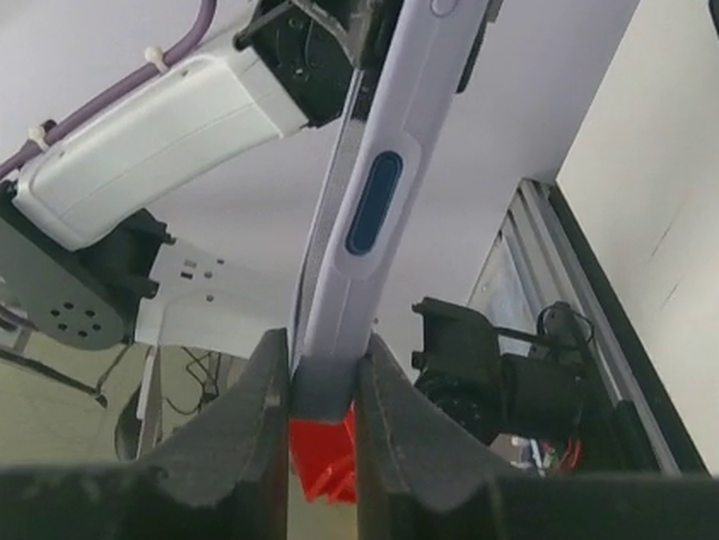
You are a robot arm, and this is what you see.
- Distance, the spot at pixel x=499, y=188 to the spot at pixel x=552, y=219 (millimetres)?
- ~123 mm
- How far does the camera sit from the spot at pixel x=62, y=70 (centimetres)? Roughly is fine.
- ~69 cm
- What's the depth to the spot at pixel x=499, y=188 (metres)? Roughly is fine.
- ~0.78 m
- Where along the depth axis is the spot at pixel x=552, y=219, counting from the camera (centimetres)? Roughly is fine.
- ~67 cm
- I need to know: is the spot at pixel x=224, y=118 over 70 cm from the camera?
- nope
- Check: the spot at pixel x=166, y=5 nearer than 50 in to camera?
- yep
